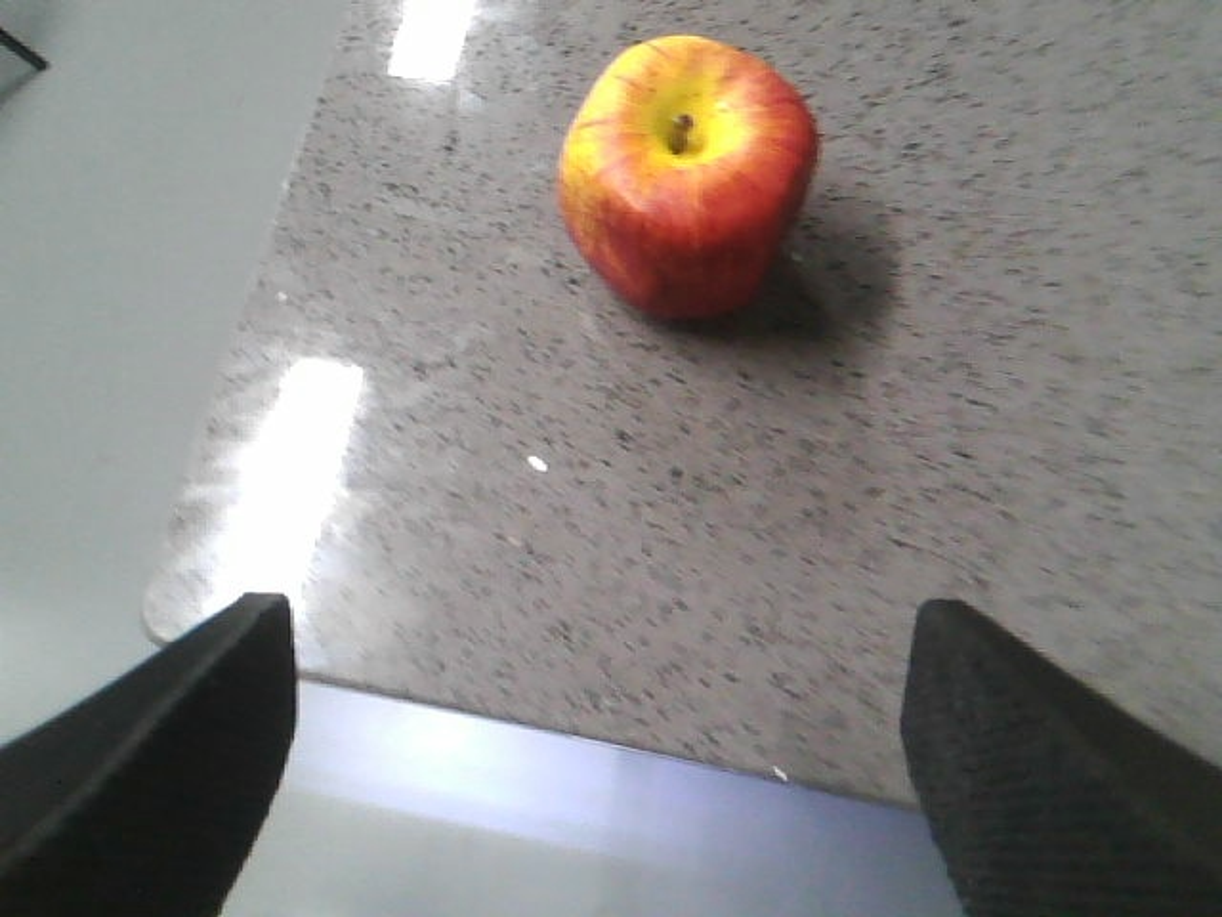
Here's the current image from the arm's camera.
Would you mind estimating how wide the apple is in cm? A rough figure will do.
~6 cm
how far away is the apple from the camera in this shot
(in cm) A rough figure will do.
~24 cm
